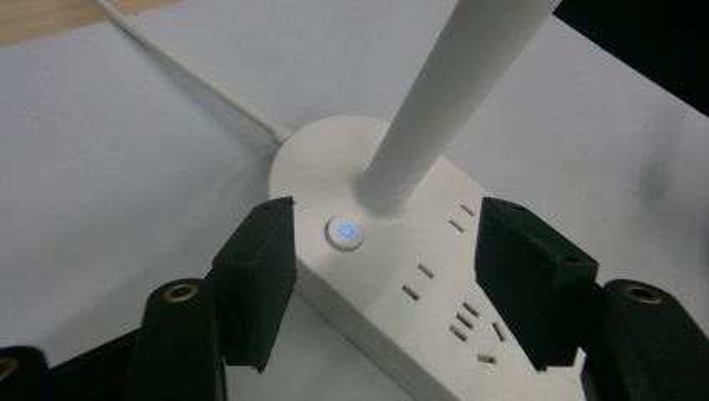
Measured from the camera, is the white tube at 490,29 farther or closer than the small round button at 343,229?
closer
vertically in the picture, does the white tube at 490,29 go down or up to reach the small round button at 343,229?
down
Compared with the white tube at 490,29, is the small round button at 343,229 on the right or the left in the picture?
left
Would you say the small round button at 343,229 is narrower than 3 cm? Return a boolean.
true
